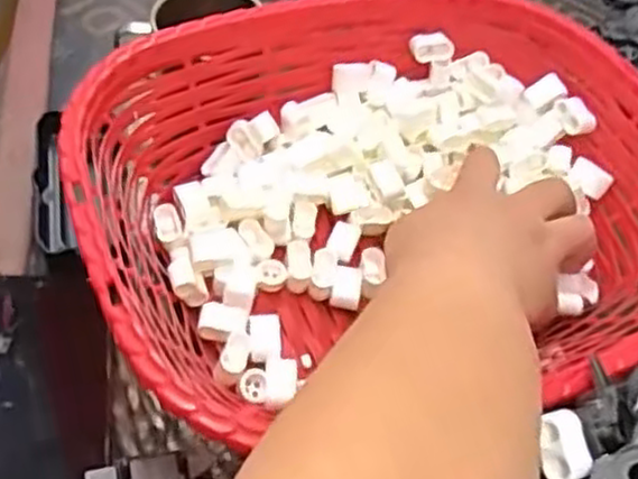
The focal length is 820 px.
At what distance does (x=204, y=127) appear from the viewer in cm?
49.1

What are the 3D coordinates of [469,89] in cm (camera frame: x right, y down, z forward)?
(9.8, -9.9, 53.7)

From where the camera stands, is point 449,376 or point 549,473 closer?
point 449,376

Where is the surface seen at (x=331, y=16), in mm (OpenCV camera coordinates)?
(8, -139, 504)

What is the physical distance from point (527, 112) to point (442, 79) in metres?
0.059

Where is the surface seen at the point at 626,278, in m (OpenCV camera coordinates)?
(0.179, 0.022, 0.491)

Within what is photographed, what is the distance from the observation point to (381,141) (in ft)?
1.704

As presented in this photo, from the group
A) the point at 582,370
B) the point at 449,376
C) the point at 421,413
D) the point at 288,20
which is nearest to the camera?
the point at 421,413

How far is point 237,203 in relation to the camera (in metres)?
0.469

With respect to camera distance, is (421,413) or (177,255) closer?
(421,413)

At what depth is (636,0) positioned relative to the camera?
0.725m

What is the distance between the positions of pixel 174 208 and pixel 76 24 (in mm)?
214

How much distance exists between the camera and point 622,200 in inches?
20.04

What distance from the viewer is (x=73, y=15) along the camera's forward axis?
1.963 feet

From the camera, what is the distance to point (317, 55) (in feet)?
1.671

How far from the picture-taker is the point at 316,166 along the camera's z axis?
19.52 inches

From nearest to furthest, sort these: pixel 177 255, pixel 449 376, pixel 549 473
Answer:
pixel 449 376 → pixel 549 473 → pixel 177 255

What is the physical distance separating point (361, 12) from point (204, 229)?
0.564ft

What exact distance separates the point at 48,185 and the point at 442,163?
0.243 meters

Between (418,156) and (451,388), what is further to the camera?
(418,156)

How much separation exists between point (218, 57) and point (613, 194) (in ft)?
0.838

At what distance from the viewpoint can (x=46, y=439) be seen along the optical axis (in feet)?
1.296

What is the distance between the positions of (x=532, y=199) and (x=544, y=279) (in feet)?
0.181
